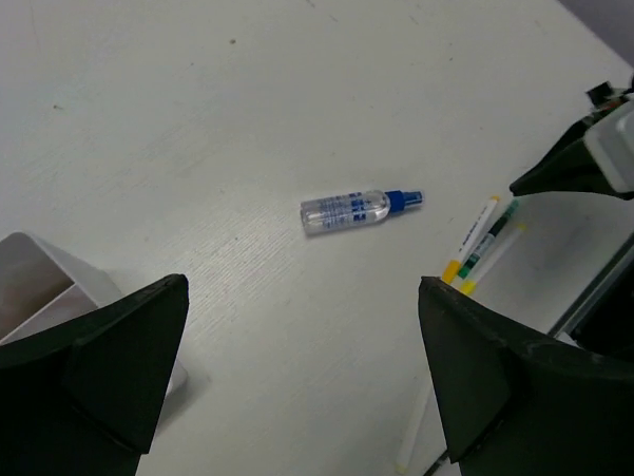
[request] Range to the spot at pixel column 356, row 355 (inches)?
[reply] The depth is 16 in.
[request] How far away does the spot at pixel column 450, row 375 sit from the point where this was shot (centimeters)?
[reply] 11 cm, roughly.
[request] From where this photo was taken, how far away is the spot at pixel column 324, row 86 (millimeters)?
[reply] It's 484 mm away.
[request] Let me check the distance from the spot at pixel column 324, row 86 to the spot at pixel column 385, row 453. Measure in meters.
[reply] Just about 0.40 m.
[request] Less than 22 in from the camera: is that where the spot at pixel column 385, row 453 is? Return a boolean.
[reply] true
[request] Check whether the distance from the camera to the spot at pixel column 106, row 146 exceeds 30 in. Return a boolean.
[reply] false
